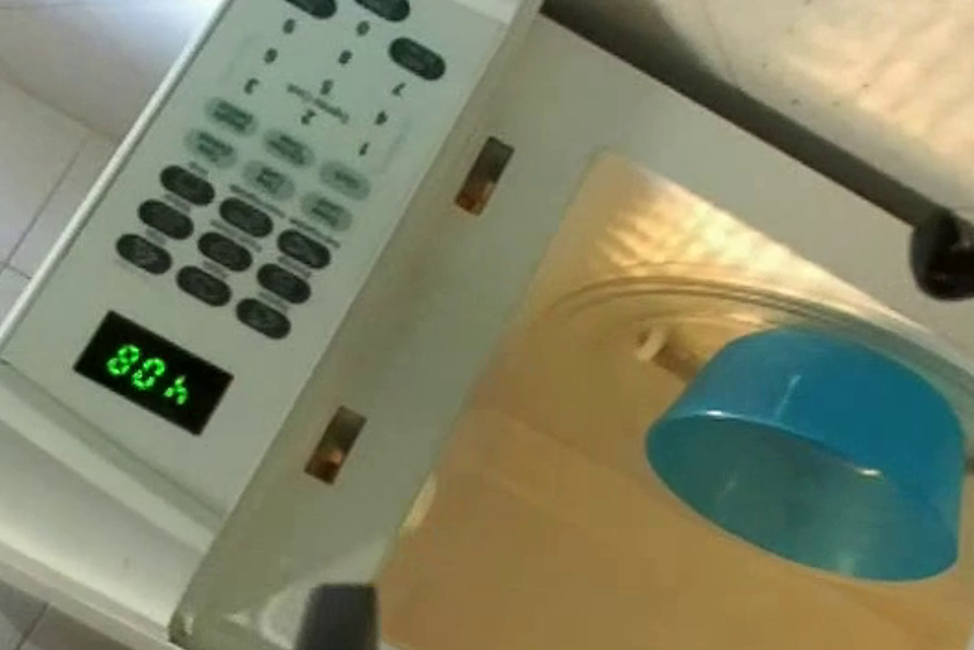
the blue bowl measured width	10.1 centimeters.
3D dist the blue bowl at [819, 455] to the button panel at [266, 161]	21.1 centimeters.
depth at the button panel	39.1 centimeters.
